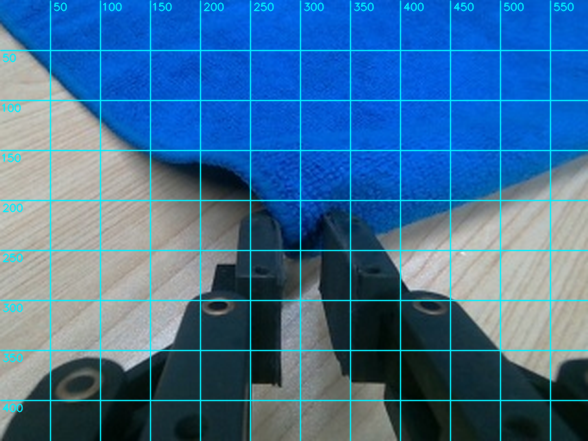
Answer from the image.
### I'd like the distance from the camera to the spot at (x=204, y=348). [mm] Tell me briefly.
Its depth is about 60 millimetres.

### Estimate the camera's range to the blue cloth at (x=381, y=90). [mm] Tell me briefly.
158 millimetres, roughly.

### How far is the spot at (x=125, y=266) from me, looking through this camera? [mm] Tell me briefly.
120 millimetres, roughly.

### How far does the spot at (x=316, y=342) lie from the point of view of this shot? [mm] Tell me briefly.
Approximately 113 millimetres.

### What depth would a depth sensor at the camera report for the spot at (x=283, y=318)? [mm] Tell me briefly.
116 millimetres, roughly.

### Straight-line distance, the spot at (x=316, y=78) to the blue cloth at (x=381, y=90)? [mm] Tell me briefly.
26 millimetres

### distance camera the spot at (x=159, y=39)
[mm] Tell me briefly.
169 millimetres.

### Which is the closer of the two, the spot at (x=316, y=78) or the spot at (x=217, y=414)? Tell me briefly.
I'd say the spot at (x=217, y=414).

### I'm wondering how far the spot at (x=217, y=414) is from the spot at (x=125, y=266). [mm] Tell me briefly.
The distance is about 84 millimetres.

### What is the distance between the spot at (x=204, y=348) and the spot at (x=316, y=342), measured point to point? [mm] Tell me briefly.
About 59 millimetres.

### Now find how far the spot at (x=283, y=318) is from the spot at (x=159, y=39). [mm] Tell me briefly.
Looks like 132 millimetres.

